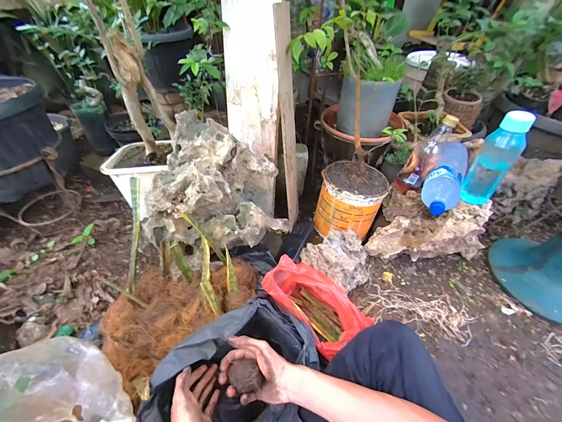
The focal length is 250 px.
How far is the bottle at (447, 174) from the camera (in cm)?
68.1
